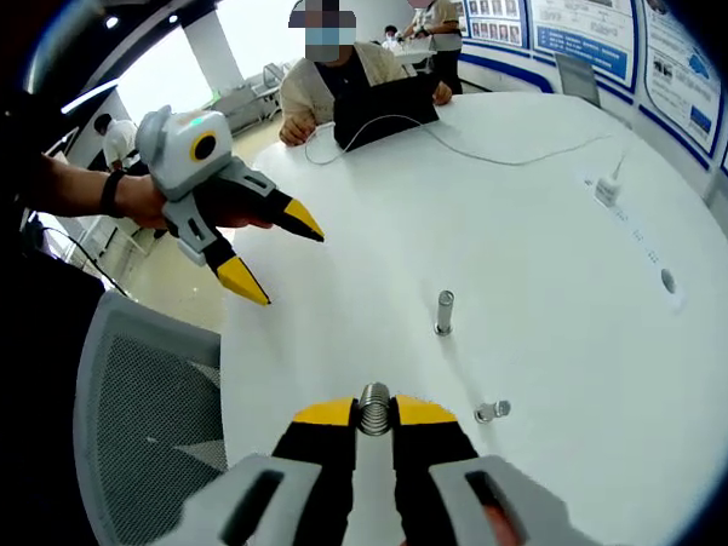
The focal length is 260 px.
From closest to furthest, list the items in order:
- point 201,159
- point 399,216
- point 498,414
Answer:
point 498,414
point 201,159
point 399,216

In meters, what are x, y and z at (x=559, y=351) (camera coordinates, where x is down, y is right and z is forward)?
(0.071, 0.177, 0.174)

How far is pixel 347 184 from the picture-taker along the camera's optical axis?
0.384 m

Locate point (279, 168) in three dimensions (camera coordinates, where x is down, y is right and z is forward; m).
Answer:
(-0.218, -0.179, 0.484)

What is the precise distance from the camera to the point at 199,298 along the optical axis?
1424 mm

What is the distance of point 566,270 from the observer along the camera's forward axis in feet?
0.707

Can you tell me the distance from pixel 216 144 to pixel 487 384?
0.984 ft

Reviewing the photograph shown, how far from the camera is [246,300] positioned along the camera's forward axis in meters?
0.293

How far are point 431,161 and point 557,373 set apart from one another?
348 millimetres

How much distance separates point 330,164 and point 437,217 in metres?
0.245

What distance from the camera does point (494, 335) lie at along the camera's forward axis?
0.664 feet

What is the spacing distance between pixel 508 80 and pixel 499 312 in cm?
313.0

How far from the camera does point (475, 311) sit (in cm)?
22.1

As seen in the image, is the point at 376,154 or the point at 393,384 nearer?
the point at 393,384

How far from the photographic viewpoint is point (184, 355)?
0.237 meters

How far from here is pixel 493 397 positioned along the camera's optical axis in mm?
172

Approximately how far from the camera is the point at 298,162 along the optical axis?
475 mm

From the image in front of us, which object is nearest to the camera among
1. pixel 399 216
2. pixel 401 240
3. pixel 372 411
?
pixel 372 411

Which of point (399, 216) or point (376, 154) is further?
point (376, 154)

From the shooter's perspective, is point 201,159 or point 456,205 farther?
point 456,205

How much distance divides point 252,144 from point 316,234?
11.229 ft

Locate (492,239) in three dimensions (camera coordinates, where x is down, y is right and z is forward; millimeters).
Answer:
(-39, 146, 263)

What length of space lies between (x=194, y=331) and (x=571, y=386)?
400 millimetres
